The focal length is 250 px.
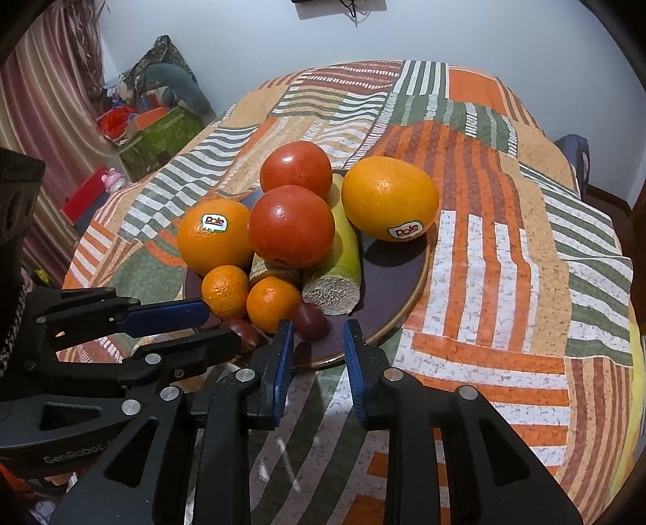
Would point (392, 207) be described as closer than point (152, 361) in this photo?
No

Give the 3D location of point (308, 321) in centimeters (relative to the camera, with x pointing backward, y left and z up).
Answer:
(-13.4, 0.4, -2.9)

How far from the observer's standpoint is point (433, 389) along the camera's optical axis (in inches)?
2.80

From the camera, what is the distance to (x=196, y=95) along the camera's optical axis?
1107 mm

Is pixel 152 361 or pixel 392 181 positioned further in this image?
pixel 392 181

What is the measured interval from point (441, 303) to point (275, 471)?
13.4 cm

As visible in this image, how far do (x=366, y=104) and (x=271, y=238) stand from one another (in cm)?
35.4

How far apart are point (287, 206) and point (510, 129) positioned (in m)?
0.37

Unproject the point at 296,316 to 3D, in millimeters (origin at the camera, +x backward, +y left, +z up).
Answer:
(-137, 11, -27)

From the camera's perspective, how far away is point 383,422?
66 millimetres

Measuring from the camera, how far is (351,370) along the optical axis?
9.0 centimetres

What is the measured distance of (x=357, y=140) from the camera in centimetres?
28.8

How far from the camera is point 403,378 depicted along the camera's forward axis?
0.07m

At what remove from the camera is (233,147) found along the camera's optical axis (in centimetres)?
36.8

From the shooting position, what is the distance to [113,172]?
0.68 m

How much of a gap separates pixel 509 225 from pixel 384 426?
0.18m

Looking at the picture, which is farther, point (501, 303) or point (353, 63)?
point (353, 63)

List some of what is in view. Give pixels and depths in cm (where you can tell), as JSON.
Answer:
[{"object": "plain pale wall", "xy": [242, 36]}, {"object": "striped pinkish curtain", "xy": [48, 101]}, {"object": "green box", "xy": [161, 137], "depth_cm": 109.1}]
